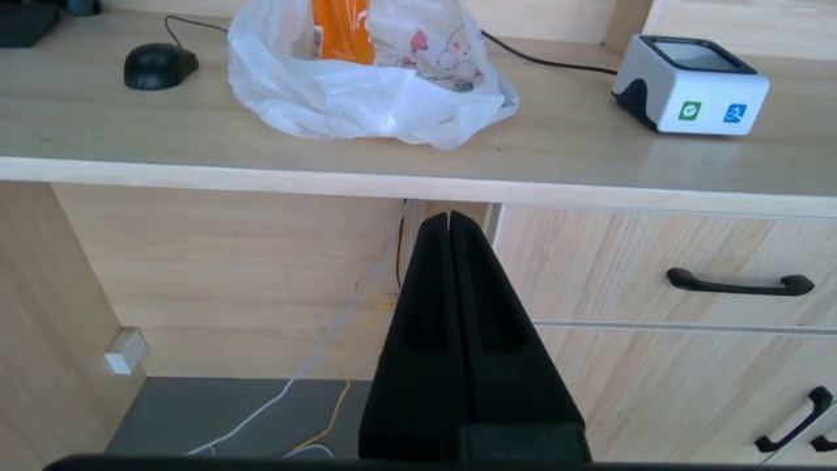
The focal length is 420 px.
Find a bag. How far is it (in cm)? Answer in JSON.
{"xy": [373, 79], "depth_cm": 25.5}
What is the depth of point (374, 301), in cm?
101.7
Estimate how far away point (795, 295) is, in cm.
37.8
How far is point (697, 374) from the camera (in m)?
0.470
